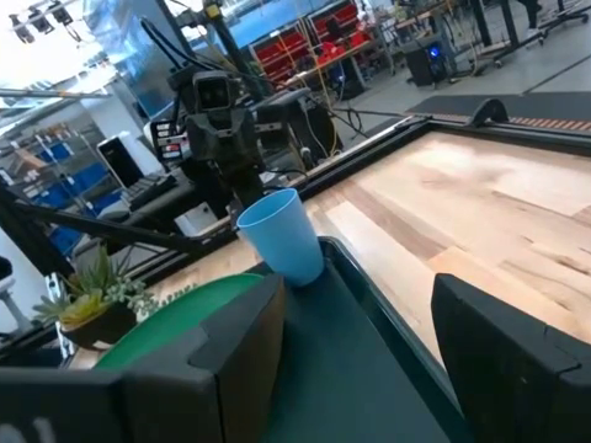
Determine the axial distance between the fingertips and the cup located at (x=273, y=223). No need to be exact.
around 12 in
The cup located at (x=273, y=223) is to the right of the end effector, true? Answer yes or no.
no
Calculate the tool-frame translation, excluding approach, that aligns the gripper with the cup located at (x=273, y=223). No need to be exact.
2 in left, then 4 in down
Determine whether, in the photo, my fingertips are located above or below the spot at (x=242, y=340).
above
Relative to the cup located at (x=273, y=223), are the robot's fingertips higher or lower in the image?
lower
